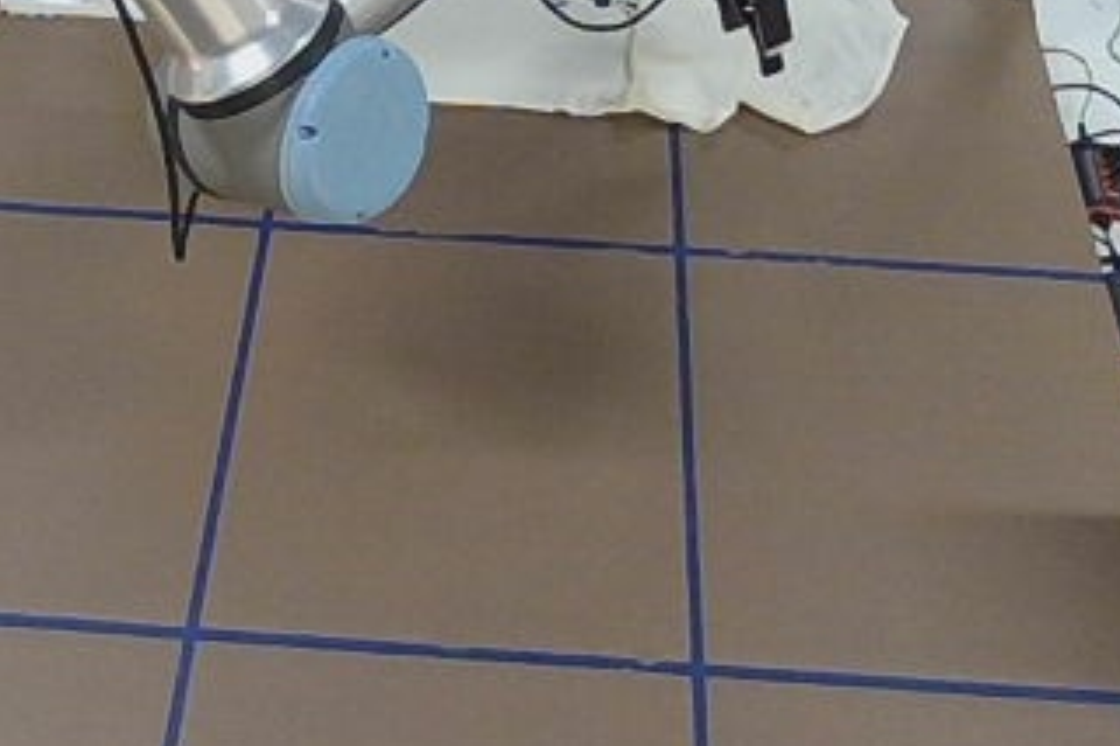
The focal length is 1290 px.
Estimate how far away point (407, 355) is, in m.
1.164
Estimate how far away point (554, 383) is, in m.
1.151
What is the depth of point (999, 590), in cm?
104.1
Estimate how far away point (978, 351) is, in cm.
117.4
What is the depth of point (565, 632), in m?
1.021
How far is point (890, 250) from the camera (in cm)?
123.8
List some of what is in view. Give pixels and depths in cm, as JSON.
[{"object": "small black electronics board", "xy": [1107, 169], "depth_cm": 137.3}]
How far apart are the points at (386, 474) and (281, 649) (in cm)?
17.1
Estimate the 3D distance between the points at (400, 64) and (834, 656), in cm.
58.4
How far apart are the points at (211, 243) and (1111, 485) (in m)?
0.823
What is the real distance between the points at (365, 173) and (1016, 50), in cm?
91.5
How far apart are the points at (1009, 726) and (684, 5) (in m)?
0.788
